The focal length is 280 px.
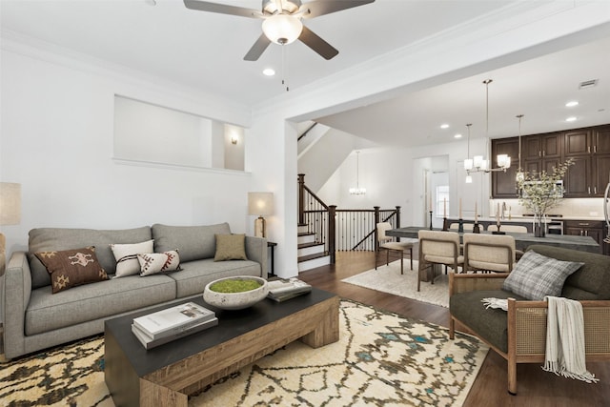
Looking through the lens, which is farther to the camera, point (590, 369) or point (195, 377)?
point (590, 369)

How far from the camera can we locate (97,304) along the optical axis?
91.9 inches

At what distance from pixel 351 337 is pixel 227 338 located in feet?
4.08

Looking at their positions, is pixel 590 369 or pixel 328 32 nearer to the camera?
pixel 590 369

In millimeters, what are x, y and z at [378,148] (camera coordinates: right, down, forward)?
(2358, -1765, 8812)

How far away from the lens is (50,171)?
3018 millimetres

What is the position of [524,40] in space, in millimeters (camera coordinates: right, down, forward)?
(1867, -1385, 2346)

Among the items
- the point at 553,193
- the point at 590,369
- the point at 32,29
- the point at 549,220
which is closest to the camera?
the point at 590,369

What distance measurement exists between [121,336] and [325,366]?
1356mm

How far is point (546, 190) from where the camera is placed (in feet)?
11.5

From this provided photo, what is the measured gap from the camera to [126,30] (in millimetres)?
2746

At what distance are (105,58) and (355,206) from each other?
770 centimetres

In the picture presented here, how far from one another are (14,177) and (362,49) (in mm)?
3883

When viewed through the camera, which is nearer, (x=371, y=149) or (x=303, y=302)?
(x=303, y=302)

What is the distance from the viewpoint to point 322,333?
2.27 m

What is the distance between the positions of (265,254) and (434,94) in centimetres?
349

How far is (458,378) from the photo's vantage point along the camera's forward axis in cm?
189

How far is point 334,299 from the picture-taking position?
2.32 metres

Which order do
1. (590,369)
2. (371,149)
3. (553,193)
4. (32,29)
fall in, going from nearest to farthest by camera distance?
(590,369) < (32,29) < (553,193) < (371,149)

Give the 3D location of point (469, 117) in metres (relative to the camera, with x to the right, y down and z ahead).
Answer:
(3.21, -1.67, 5.38)

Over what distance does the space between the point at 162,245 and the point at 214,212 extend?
1191mm

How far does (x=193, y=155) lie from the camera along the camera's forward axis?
5758 mm

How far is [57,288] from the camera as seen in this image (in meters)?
2.33
